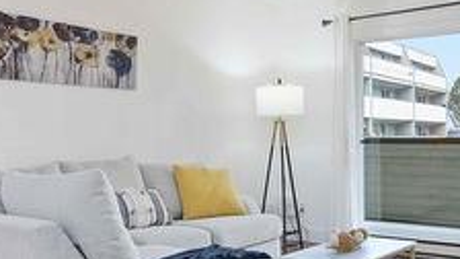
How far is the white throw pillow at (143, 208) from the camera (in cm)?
363.1
